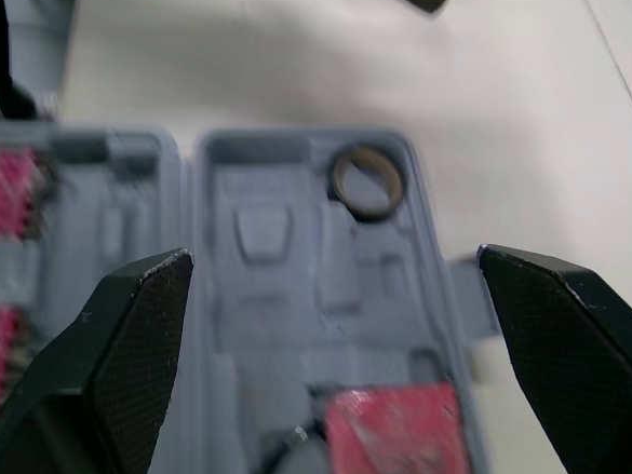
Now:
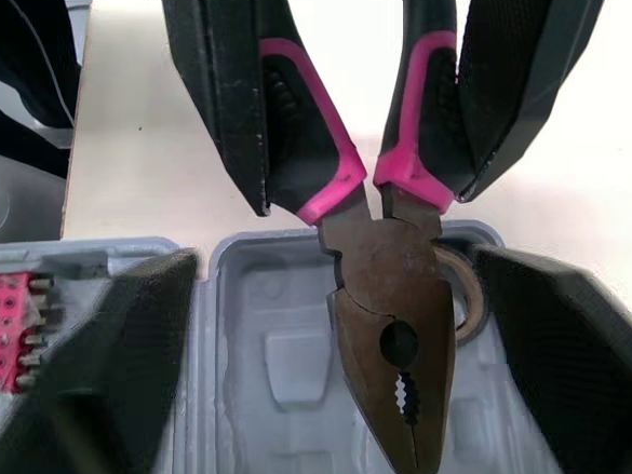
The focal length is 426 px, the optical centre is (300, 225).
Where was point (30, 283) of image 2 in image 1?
[32, 158]
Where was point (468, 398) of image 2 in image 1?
[392, 254]
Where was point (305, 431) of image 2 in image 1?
[268, 278]
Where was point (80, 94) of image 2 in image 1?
[77, 30]
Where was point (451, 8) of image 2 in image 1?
out of view
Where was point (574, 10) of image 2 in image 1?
moved
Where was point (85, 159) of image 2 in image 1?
[81, 77]
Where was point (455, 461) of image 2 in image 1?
[384, 299]
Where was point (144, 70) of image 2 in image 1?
[135, 18]
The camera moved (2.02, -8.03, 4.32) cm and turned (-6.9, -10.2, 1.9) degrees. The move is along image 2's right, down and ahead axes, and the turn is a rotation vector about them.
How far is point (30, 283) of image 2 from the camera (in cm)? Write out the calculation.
In image 1: (32, 158)
Lens distortion: small
Corrected for the turn = (32, 158) rotated by (6.9, 10.2, -1.9) degrees = (121, 120)
Shift in y = 120 − 283 = -163 px
Pixels from centre = 120 − 225 = -105 px
Depth = (focal length × move down − pixels from centre × move ahead) ÷ shift = (426 × (-8.03) − (-105) × 4.32) ÷ (-163) = (-3420.78 − (-453.6)) ÷ (-163) = -2967.18 ÷ (-163) = 18.2 cm
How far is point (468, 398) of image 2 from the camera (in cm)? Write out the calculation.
In image 1: (392, 254)
Lens distortion: small
Corrected for the turn = (392, 254) rotated by (6.9, 10.2, -1.9) degrees = (476, 198)
Shift in y = 198 − 398 = -200 px
Pixels from centre = 198 − 225 = -27 px
Depth = (focal length × move down − pixels from centre × move ahead) ÷ shift = (426 × (-8.03) − (-27) × 4.32) ÷ (-200) = (-3420.78 − (-116.64)) ÷ (-200) = -3304.14 ÷ (-200) = 16.5 cm
